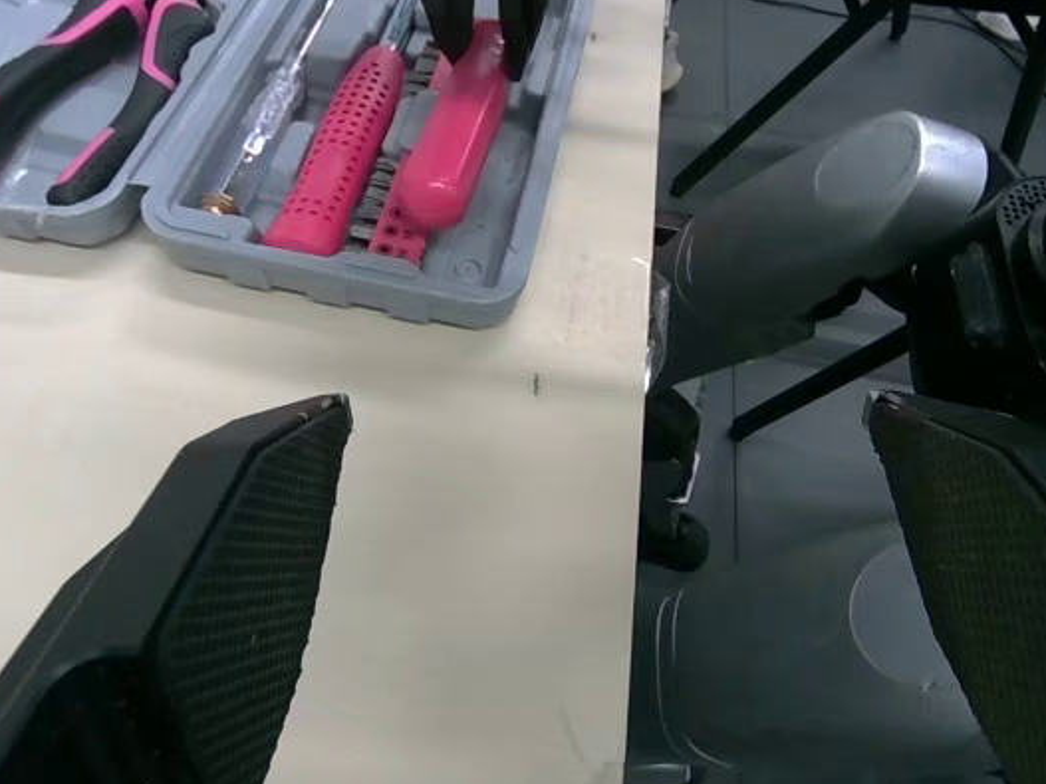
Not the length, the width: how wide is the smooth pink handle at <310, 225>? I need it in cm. 2.1 cm
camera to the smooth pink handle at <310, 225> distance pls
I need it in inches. 9.2 in
